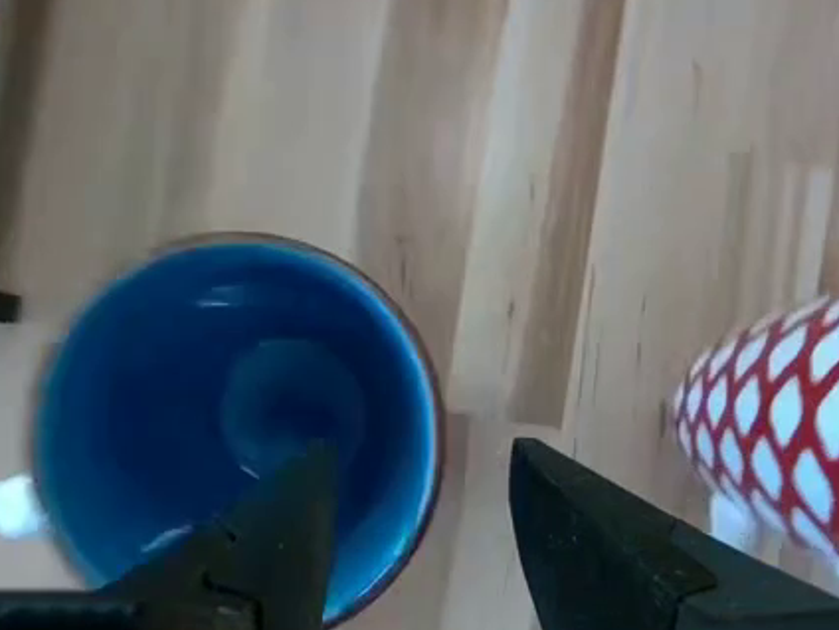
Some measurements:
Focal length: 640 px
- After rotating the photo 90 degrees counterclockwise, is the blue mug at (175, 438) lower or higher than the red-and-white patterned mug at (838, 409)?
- lower
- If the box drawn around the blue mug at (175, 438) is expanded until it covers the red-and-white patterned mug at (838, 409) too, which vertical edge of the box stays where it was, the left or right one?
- left
